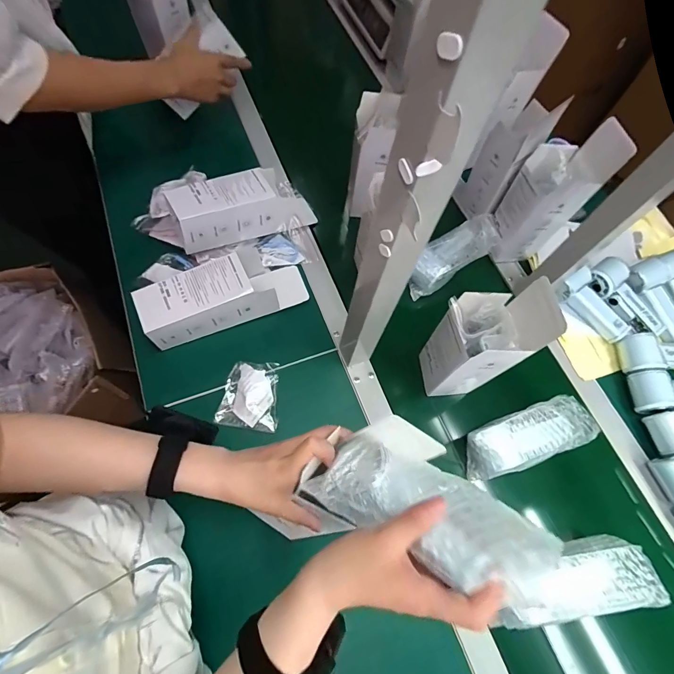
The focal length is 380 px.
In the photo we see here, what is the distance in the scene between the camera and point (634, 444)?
22.89 inches

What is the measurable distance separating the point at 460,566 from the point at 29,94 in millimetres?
681

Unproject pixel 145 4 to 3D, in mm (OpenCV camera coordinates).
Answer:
(-372, -644, 729)

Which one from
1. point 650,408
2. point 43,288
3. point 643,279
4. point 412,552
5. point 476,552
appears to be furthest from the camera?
point 43,288

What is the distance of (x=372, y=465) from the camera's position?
0.328 metres

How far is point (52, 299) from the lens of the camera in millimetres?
957

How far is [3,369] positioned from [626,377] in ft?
4.267

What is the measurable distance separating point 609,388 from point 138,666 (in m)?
0.714

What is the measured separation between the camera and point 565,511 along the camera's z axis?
64.8cm

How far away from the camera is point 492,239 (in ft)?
2.122

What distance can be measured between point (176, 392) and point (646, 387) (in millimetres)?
736

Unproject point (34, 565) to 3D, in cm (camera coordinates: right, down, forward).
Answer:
(-17.8, 13.4, 22.1)

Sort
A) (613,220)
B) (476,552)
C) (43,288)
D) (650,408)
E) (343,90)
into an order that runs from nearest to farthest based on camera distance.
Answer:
(476,552) → (613,220) → (650,408) → (43,288) → (343,90)

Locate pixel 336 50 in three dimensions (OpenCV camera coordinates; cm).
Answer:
(-0.1, -100.5, 131.6)

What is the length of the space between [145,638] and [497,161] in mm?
753

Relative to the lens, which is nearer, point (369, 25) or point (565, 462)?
point (565, 462)

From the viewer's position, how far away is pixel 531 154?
58.0 cm

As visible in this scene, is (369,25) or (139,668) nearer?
(139,668)

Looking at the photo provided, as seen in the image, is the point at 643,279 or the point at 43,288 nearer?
the point at 643,279

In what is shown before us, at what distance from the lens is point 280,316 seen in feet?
2.060

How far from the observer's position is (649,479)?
56.2 cm

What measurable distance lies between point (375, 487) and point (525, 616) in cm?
31.4

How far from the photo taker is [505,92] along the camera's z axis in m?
0.645
